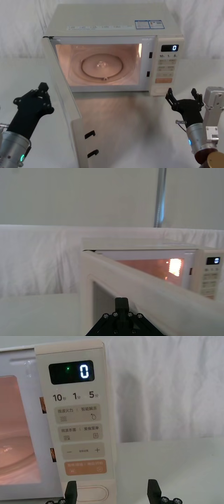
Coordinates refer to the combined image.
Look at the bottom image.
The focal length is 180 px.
Query: Given 100 cm, is the spot at pixel <125, 389> nearer the camera than that?
Result: yes
Query: So how far away from us is the spot at pixel <138, 482> in this picture? I need it in cm. Tell me briefly.
Result: Estimated at 34.8 cm.
Query: what is distance of the spot at pixel <157, 388> to the camera
I need it in cm. Answer in a sentence.
Result: The camera is 55.9 cm from the spot at pixel <157, 388>.
Query: Which sits closer to the camera, the spot at pixel <175, 400> or the button seen at <91, 493>, in this frame? Tell me briefly.
Result: The button seen at <91, 493>, I think.
Query: Compute the depth of the spot at pixel <75, 390> in camera coordinates. I need it in cm. Tell me briefly.
Result: 21.6 cm from the camera.
Query: In this image, which is closer: the spot at pixel <126, 361> or the spot at pixel <49, 445>? Answer in a sentence.
Result: I'd say the spot at pixel <49, 445>.
